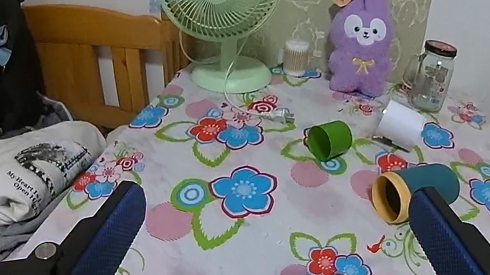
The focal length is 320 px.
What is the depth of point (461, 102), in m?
0.68
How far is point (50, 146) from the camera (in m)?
0.53
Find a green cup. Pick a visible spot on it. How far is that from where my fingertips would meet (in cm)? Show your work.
Where the fingertips would meet: at (274, 176), depth ≈ 13.1 cm
Green cup: at (327, 141), depth ≈ 47.2 cm
Ahead = object depth - fingertip depth = 47.2 - 13.1 = 34.1 cm
Right of the fingertips ≈ 8.0 cm
Down from the fingertips ≈ 3.8 cm
Total distance = √(ahead² + right² + down²) = √(34.1² + 8.0² + 3.8²) = 35.2 cm
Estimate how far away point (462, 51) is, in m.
0.70
